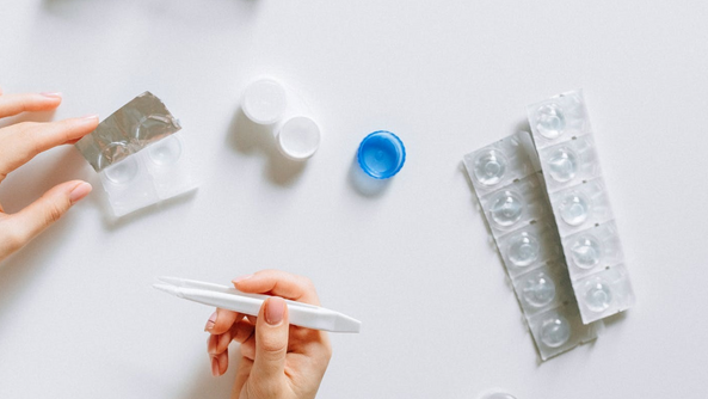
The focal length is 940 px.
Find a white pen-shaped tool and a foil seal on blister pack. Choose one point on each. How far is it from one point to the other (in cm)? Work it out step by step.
White pen-shaped tool: at (256, 302), depth ≈ 53.2 cm
Foil seal on blister pack: at (128, 132), depth ≈ 59.2 cm
Gap across the image ≈ 12.8 cm
Depth gap = 59.2 - 53.2 = 6.0 cm
Distance = sqrt(gap across the image^2 + depth gap^2) = sqrt(12.8^2 + 6.0^2) = 14.1 cm
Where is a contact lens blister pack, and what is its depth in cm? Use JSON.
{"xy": [529, 240], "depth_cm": 61.6}
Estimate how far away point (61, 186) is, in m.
0.588
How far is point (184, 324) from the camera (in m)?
0.605
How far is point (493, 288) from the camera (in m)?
0.616
